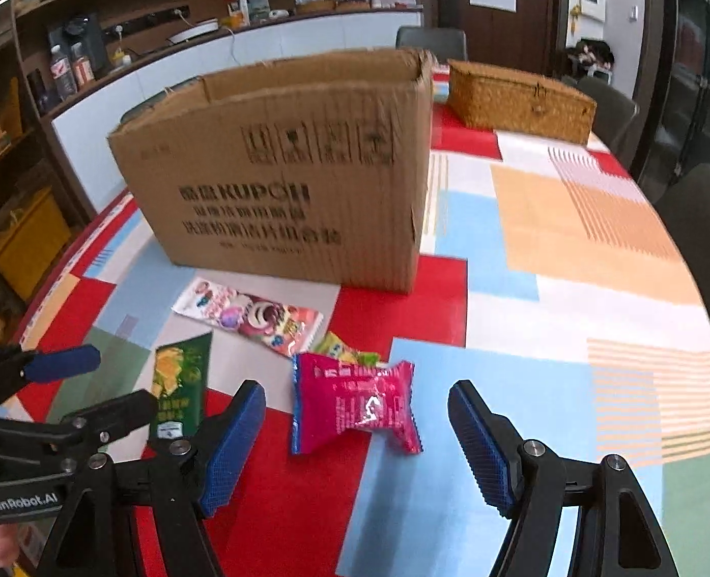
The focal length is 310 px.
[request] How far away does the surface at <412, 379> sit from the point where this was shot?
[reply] Its depth is about 7.4 in.
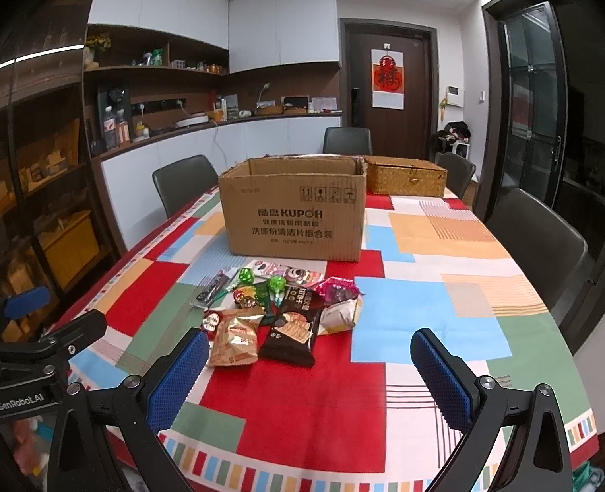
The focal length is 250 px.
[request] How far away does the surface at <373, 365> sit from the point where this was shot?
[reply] Its depth is about 9.3 in.
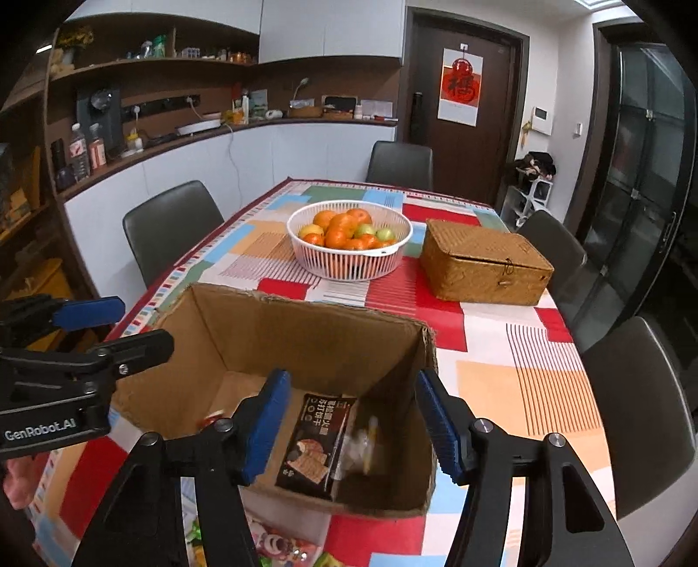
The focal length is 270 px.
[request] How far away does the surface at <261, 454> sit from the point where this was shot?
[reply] Its depth is about 2.9 in.
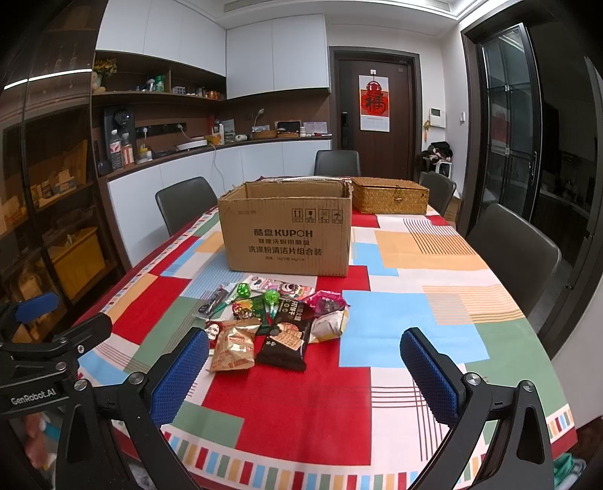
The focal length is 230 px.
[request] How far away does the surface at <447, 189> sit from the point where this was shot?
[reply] Its depth is about 30.6 in.
